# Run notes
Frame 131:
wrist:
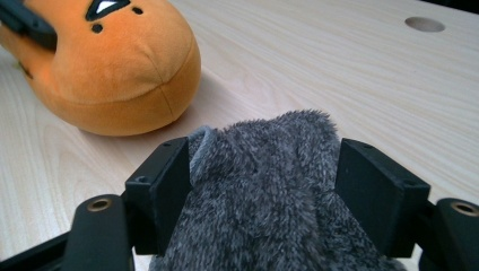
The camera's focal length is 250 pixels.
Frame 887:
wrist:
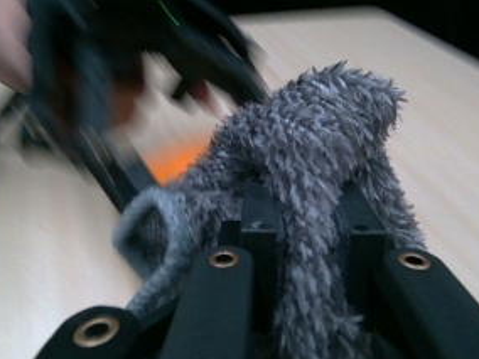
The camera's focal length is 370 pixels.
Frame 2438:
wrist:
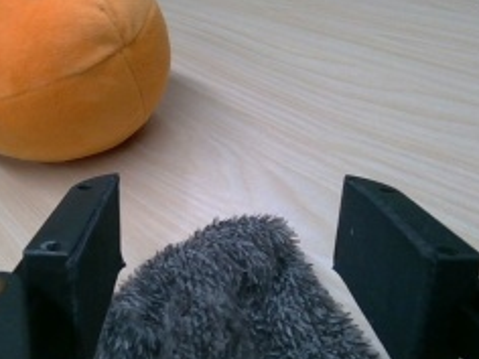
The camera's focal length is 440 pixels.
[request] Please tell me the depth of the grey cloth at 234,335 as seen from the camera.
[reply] 134 mm
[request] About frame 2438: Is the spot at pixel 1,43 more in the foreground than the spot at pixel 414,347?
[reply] no
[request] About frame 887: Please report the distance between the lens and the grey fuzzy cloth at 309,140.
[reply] 81 mm
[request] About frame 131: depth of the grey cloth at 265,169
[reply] 144 mm
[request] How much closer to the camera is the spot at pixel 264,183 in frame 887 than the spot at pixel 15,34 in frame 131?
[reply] 74 mm
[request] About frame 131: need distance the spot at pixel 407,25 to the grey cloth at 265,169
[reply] 342 mm
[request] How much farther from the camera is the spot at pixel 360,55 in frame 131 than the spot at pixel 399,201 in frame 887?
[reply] 196 mm
